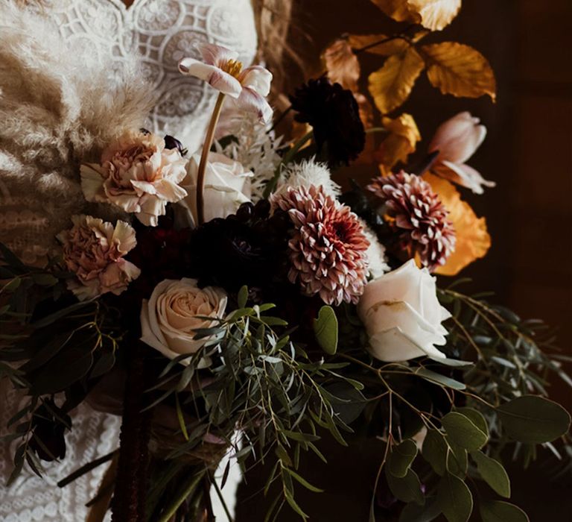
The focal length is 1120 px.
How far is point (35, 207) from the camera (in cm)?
74.3
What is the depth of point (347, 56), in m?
1.012
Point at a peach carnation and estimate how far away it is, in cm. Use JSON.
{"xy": [136, 176], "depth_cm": 71.4}
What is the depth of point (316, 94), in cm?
83.8
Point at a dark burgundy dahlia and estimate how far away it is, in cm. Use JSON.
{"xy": [241, 250], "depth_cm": 71.7}
